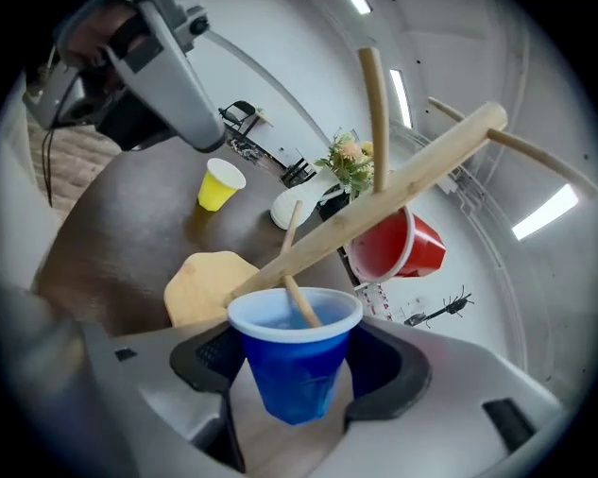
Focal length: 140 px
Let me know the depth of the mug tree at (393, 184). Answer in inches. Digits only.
2.8
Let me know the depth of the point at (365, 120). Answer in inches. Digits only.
114.7
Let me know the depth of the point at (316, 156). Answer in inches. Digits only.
144.0
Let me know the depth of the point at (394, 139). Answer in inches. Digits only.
122.4
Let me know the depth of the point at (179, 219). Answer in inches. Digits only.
7.1
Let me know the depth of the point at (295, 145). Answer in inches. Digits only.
128.2
